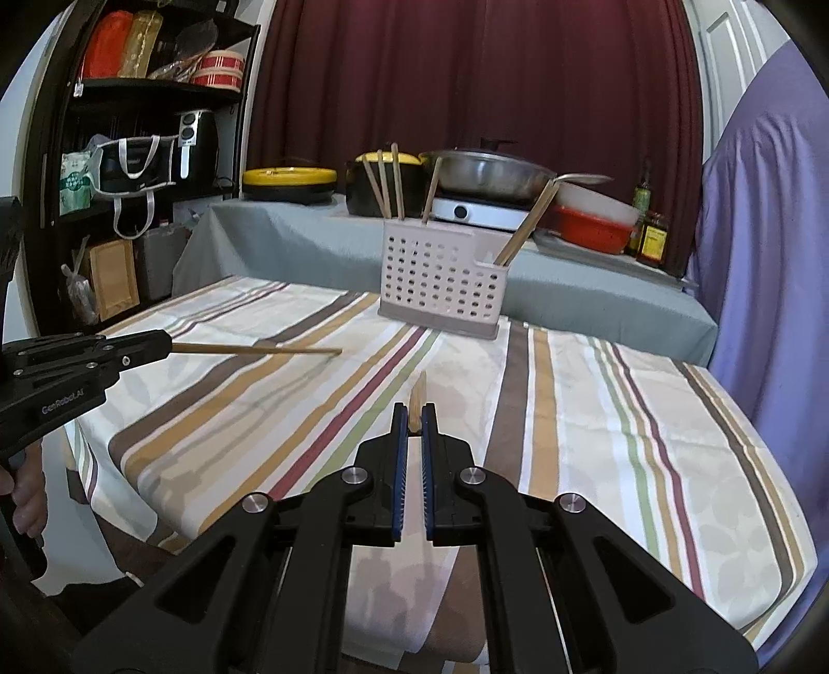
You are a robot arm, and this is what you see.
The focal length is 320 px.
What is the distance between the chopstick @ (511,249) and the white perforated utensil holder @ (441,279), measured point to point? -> 11 cm
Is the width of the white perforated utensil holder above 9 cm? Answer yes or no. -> yes
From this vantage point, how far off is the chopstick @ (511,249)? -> 38 cm
